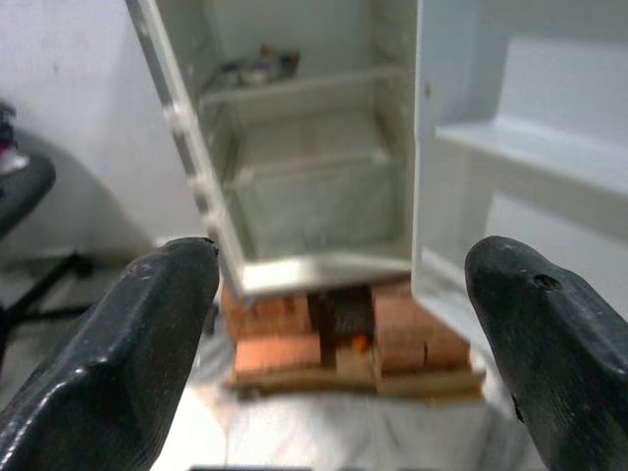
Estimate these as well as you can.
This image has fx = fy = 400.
The point at (512, 262) lies at roughly 0.083 metres from the camera.
In the comparison between the point at (559, 210) and the point at (242, 424), the closer to the camera is the point at (559, 210).
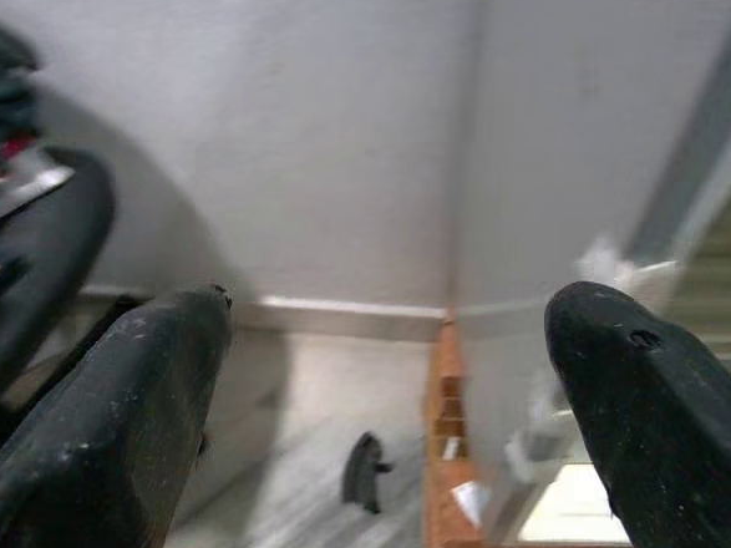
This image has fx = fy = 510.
The point at (607, 376) lies at roughly 0.080 metres from the camera.
In the comparison between the point at (331, 546) and the point at (503, 451), the closer to the camera is the point at (503, 451).
